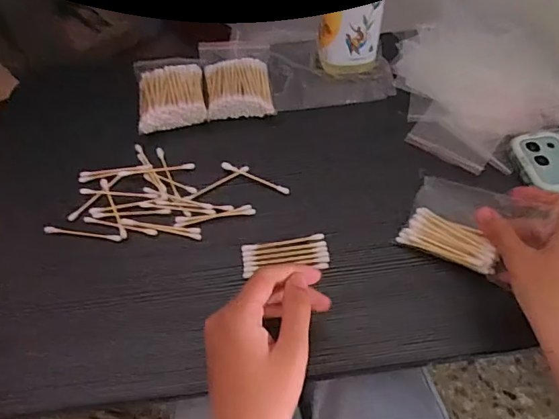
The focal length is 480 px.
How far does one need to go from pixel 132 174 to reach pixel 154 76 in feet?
0.39

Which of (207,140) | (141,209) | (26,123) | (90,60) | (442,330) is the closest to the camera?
(442,330)

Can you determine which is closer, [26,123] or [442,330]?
[442,330]

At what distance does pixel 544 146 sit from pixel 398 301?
0.698 feet

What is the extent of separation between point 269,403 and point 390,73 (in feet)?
1.20

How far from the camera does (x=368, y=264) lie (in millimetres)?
389

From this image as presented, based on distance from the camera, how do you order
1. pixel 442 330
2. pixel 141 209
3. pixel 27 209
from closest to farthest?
1. pixel 442 330
2. pixel 141 209
3. pixel 27 209

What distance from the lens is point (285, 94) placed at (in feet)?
1.66

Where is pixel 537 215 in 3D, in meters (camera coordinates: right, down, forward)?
(0.185, 0.005, 0.341)

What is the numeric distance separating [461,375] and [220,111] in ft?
2.07

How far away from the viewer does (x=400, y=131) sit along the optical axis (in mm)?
474

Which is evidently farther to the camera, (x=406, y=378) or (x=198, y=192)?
(x=198, y=192)

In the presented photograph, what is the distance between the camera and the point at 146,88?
492 millimetres

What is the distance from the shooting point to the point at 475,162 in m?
0.44

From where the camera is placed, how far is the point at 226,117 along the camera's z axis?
0.49 m

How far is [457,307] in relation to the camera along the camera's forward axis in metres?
0.37

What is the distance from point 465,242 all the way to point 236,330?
20.4cm

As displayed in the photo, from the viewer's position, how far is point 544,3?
1.927 ft

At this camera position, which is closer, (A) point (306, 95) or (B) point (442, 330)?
(B) point (442, 330)

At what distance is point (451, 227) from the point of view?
386mm

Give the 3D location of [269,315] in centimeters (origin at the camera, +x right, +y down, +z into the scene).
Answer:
(-0.7, 6.7, 30.1)

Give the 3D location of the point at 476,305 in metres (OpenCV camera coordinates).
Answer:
(0.151, 0.074, 0.365)

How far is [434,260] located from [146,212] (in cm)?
25.1
